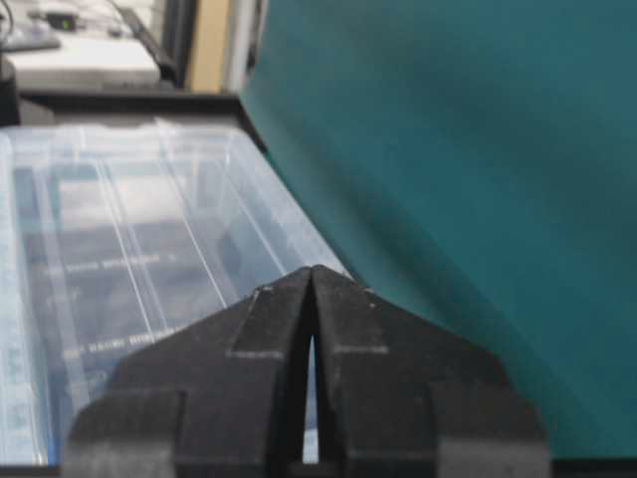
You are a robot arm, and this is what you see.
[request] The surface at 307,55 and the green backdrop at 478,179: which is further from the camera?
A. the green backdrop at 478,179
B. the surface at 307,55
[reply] B
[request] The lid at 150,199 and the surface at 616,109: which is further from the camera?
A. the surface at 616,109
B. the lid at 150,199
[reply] B
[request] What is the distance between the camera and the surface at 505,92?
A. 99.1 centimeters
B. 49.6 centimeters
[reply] B
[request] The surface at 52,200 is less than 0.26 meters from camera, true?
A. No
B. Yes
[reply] A
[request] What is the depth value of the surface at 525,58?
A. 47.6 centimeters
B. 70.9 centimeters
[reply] A
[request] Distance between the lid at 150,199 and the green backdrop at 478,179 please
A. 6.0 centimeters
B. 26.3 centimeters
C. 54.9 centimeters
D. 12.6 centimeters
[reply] B
